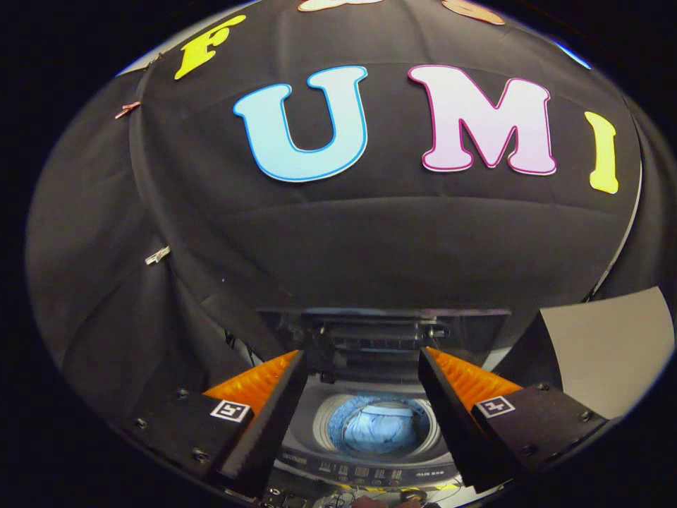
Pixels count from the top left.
In this image, the depth of the booth wall located at (357, 247) is roughly 606 millimeters.
The depth of the spot at pixel (259, 219) is 619 millimeters.
The spot at pixel (264, 288) lies at roughly 787 millimeters from the camera.
The vector from the booth wall located at (357, 247) to the spot at pixel (410, 161) has a length of 281 millimeters.
Looking through the camera, the spot at pixel (397, 149) is about 443 millimeters away.
Seen from the camera, the spot at pixel (410, 161) lies at a depth of 455 millimeters.
In this image, the depth of the spot at pixel (254, 240) is roughly 664 millimeters.
A string stretched from the spot at pixel (254, 240) to the spot at pixel (476, 201) would measure 614 millimeters.
